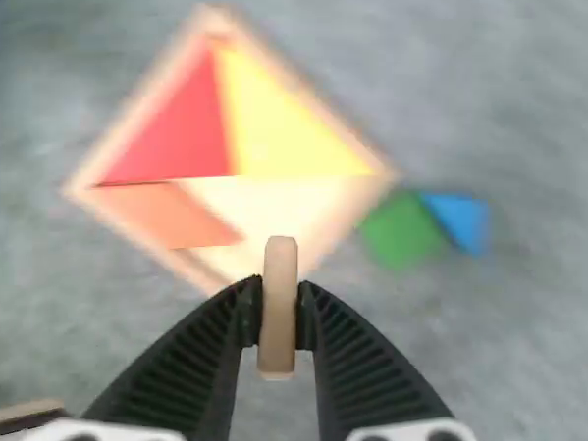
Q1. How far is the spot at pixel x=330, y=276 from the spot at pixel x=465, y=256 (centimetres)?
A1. About 8.3 centimetres, straight-line.

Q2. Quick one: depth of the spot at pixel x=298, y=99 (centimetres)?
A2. About 22.4 centimetres.

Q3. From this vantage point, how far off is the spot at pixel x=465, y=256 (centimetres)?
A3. Maybe 26.9 centimetres.

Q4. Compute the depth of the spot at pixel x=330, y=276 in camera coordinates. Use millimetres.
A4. About 262 millimetres.

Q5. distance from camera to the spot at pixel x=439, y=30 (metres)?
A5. The depth is 0.233 metres.

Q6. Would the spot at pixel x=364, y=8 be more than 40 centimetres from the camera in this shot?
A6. No.

